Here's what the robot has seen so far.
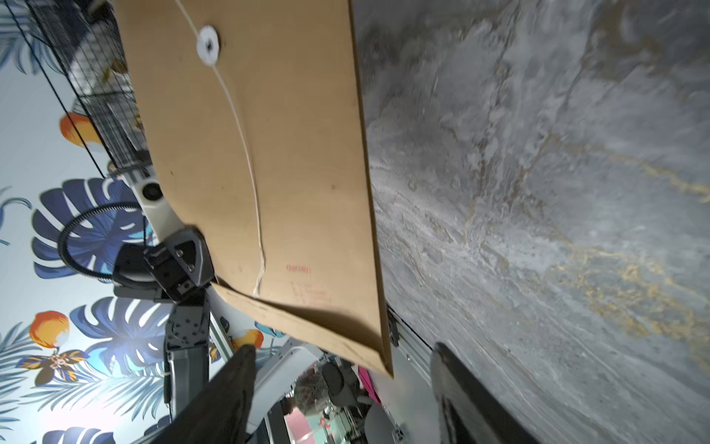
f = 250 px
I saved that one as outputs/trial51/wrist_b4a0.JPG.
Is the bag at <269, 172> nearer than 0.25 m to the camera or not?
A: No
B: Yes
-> B
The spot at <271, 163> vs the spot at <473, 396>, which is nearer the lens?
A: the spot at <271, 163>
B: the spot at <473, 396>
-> B
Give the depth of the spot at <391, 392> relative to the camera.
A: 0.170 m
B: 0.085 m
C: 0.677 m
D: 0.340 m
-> C
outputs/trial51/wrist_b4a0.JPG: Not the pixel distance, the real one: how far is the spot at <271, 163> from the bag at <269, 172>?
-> 0.007 m
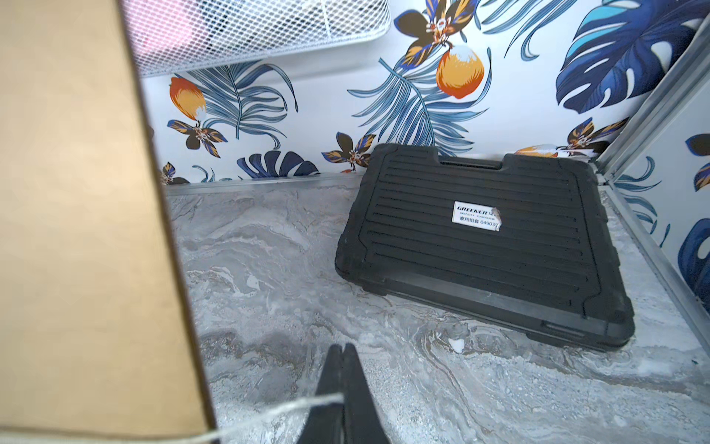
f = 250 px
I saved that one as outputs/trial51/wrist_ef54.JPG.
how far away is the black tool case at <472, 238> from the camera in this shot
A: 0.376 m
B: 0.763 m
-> A
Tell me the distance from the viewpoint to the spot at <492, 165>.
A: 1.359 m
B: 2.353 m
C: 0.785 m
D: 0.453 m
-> D
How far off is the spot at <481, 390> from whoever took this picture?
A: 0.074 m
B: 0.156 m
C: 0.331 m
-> C
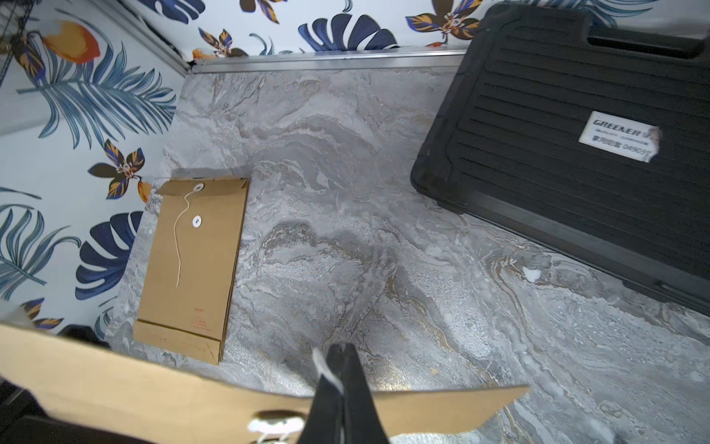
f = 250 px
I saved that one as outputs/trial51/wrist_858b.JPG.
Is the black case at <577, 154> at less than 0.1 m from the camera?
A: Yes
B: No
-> B
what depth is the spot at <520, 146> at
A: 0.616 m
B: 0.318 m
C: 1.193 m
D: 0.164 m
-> B
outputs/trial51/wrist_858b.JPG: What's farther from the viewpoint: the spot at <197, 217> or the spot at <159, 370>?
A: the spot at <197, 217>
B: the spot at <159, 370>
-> A
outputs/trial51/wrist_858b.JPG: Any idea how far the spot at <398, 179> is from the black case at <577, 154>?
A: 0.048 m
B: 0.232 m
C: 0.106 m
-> B
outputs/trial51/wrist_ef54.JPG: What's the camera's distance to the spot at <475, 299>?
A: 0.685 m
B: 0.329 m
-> B
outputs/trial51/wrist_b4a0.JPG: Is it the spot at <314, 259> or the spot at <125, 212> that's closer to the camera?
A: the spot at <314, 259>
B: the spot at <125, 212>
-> A
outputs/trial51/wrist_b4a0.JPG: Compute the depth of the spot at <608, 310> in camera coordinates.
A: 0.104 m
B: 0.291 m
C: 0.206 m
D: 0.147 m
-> D
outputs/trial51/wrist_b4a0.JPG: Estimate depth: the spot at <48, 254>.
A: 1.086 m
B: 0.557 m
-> B
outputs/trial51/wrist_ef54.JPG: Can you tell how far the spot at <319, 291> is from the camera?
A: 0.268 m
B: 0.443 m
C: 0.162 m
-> B
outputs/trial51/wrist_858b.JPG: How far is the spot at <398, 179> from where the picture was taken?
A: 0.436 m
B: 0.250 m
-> A
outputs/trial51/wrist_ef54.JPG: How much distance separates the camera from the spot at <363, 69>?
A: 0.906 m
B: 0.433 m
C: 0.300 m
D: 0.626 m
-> B
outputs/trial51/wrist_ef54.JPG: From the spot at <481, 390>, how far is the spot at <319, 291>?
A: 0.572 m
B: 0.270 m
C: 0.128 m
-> B
